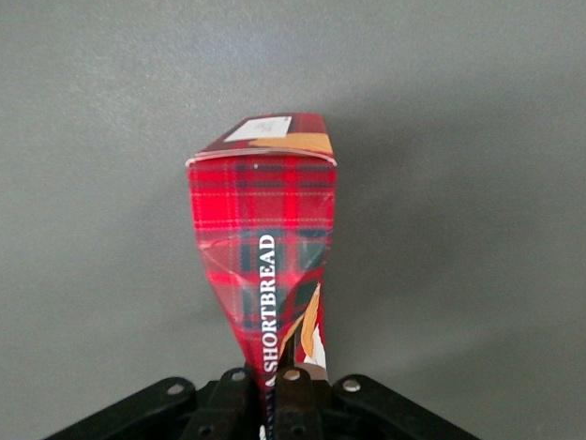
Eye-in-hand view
**Question:** How far from the camera would you say the box is? Measure in m.
**Answer:** Approx. 0.110m

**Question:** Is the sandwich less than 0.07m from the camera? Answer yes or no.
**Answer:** I don't see the sandwich anywhere in the frame.

